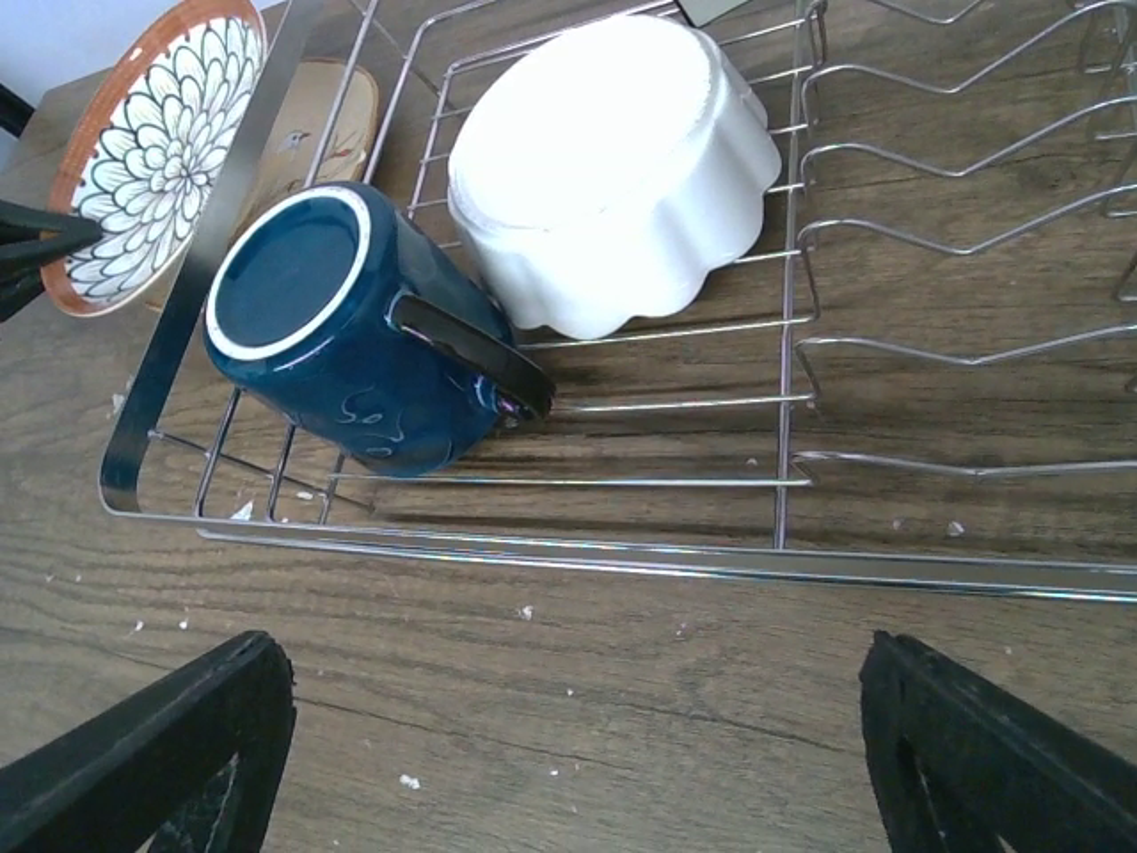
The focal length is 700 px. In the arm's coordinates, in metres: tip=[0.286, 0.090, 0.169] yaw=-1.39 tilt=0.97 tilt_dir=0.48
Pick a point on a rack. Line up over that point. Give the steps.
Rack: pixel (736, 462)
Where the gripper would land: (766, 735)
Gap right in the image ≈ 0.000 m
Gap up in the image ≈ 0.096 m
Image right, in the arm's axes = (cos(yaw), sin(yaw)) = (cos(-1.39), sin(-1.39)) = (0.180, -0.984)
Image up, in the arm's axes = (-sin(yaw), cos(yaw)) = (0.984, 0.180)
Move = gap right · image right + gap up · image up = 0.000 · (0.180, -0.984) + 0.096 · (0.984, 0.180) = (0.094, 0.017) m
Goal = tip + move = (0.286, 0.090) + (0.094, 0.017) = (0.380, 0.107) m
Distance to move = √(0.094² + 0.017²) = 0.096 m
Lined up already (within 0.02 m)? 0.096 ≥ 0.02, so no
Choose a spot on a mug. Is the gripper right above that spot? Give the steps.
Mug: pixel (341, 318)
Where the gripper would land: (766, 735)
Gap right in the image ≈ -0.097 m
Gap up in the image ≈ 0.114 m
Image right, in the arm's axes = (cos(yaw), sin(yaw)) = (cos(-1.39), sin(-1.39)) = (0.180, -0.984)
Image up, in the arm's axes = (-sin(yaw), cos(yaw)) = (0.984, 0.180)
Move = gap right · image right + gap up · image up = -0.097 · (0.180, -0.984) + 0.114 · (0.984, 0.180) = (0.095, 0.116) m
Goal = tip + move = (0.286, 0.090) + (0.095, 0.116) = (0.381, 0.206) m
Distance to move = √(0.095² + 0.116²) = 0.150 m
Lined up (within 0.02 m)? 0.150 ≥ 0.02, so no
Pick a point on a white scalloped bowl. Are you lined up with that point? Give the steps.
White scalloped bowl: pixel (613, 164)
Where the gripper would land: (766, 735)
Gap right in the image ≈ -0.019 m
Gap up in the image ≈ 0.184 m
Image right, in the arm's axes = (cos(yaw), sin(yaw)) = (cos(-1.39), sin(-1.39)) = (0.180, -0.984)
Image up, in the arm's axes = (-sin(yaw), cos(yaw)) = (0.984, 0.180)
Move = gap right · image right + gap up · image up = -0.019 · (0.180, -0.984) + 0.184 · (0.984, 0.180) = (0.178, 0.052) m
Goal = tip + move = (0.286, 0.090) + (0.178, 0.052) = (0.464, 0.142) m
Distance to move = √(0.178² + 0.052²) = 0.185 m
Lined up (within 0.02 m)? 0.185 ≥ 0.02, so no
